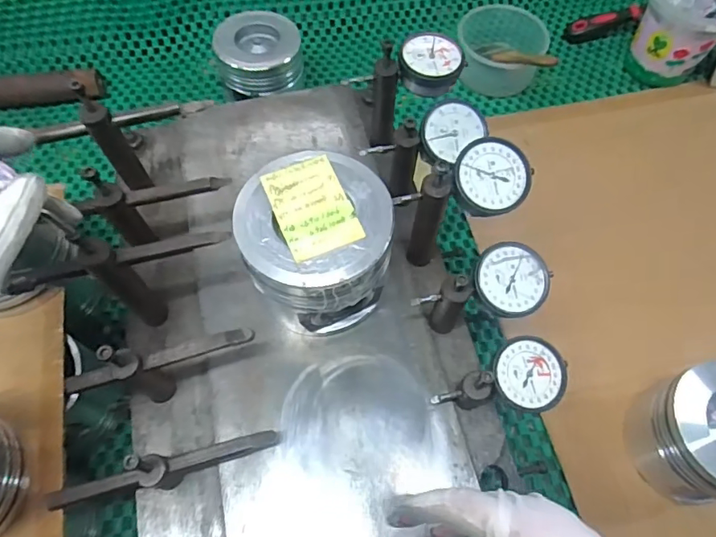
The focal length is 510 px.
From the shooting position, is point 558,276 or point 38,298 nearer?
point 38,298

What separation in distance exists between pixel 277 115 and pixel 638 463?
51.4 cm

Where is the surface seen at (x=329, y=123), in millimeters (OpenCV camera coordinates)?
(-29, -150, 525)

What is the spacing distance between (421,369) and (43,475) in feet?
1.05

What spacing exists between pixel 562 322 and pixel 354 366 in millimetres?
326

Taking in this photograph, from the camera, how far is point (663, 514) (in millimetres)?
503

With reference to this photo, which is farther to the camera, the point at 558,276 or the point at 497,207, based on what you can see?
the point at 558,276

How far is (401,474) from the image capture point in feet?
1.23

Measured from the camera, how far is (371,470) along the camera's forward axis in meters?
0.38

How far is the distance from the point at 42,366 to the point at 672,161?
2.667ft

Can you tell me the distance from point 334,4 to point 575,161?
46.3cm

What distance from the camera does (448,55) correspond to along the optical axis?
430mm

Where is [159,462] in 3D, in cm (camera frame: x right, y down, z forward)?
(-13.6, 13.3, 34.9)

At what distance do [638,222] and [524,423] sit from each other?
0.35m

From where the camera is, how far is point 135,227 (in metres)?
0.42

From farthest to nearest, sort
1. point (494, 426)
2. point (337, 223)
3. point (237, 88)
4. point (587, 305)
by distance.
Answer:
point (237, 88), point (587, 305), point (494, 426), point (337, 223)

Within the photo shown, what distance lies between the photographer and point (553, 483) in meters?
0.51

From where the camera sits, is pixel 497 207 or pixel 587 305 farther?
pixel 587 305

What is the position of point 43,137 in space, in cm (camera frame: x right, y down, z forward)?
(-23.7, -9.9, 38.6)

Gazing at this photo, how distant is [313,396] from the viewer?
39.7 centimetres

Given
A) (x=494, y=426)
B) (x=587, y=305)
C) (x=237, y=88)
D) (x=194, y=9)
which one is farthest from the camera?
(x=194, y=9)

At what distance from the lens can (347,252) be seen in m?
0.34

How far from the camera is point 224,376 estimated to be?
40.4 cm
